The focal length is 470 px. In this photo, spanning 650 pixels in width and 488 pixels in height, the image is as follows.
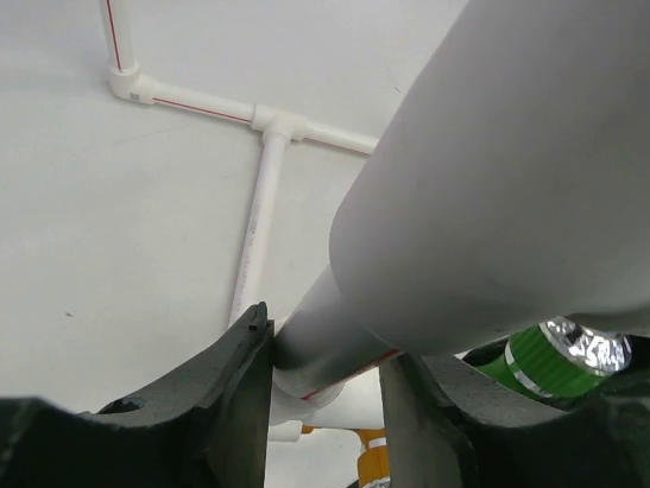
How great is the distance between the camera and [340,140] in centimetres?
60.1

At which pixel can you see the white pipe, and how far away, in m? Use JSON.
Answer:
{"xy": [315, 346], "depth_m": 0.113}

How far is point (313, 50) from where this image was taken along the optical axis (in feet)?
2.230

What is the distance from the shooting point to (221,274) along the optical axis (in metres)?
0.501

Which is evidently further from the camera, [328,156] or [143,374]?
[328,156]

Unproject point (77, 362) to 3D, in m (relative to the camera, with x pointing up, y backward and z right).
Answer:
(-0.110, -0.429, -0.229)

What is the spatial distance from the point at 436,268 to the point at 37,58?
2.095ft

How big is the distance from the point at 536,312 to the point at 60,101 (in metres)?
0.602

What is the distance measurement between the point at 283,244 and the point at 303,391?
0.399 m

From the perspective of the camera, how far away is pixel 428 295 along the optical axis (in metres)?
0.071

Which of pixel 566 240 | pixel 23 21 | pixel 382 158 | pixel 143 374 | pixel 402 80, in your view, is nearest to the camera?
pixel 566 240

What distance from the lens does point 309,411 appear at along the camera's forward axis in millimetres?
164

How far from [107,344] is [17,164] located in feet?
0.719

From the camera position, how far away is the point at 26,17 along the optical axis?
57.4 cm

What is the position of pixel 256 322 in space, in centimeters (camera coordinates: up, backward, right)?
(-2.1, -12.4, -1.8)

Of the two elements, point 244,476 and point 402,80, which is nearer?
point 244,476

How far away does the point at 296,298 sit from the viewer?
0.513 m

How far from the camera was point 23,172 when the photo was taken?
49.2 cm
